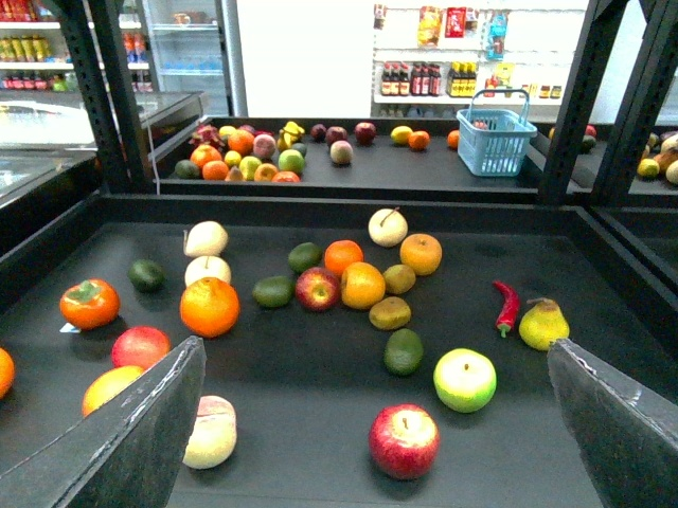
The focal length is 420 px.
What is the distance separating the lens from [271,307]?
790mm

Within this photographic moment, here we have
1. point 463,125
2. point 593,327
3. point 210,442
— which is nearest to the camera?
point 210,442

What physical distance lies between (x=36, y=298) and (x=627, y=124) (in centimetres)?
131.4

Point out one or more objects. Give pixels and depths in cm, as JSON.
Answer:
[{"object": "lemon", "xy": [399, 277], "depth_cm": 81.7}]

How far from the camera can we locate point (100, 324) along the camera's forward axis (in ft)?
2.359

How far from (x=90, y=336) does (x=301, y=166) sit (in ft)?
3.017

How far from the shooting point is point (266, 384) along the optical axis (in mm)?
633

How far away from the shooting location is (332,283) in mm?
772

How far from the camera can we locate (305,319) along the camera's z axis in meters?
0.764

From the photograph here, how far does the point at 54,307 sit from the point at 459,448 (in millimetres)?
756

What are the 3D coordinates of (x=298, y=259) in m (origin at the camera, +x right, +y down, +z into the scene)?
(-0.086, 0.001, 0.881)

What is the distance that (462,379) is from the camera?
0.573m

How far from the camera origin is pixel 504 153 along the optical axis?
140.8 cm

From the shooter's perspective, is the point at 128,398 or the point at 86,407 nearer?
the point at 128,398

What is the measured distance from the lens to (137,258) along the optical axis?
0.946m

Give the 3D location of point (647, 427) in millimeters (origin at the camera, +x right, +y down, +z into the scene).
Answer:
(53, 29, 71)

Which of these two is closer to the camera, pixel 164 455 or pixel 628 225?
pixel 164 455

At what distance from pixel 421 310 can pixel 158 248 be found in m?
0.624
